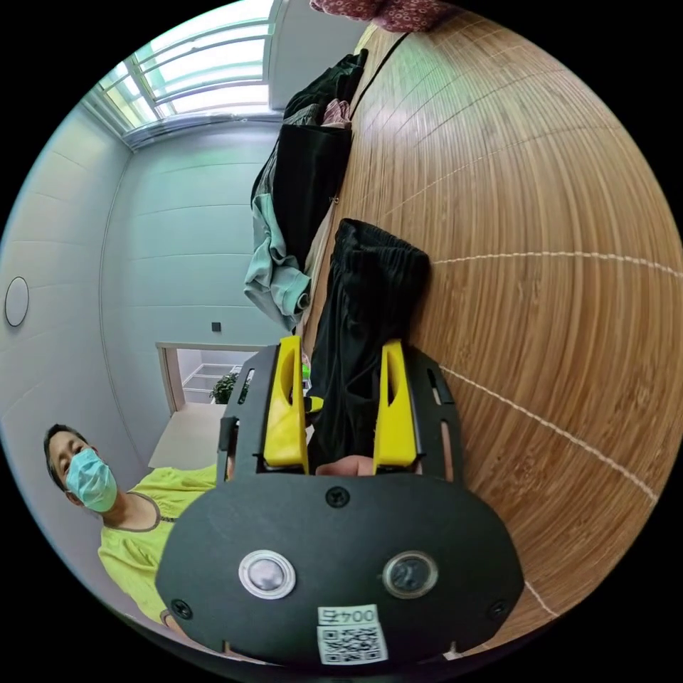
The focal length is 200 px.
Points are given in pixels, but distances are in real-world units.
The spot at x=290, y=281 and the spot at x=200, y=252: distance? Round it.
2.1 m
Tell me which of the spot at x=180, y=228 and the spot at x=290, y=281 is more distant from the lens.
The spot at x=180, y=228
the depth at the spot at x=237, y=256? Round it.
2.0 m
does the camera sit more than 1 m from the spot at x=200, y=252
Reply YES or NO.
YES
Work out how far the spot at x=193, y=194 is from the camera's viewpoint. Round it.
1.6 m
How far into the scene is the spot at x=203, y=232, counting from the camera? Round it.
1.8 m
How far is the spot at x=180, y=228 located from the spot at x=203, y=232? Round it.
0.3 m
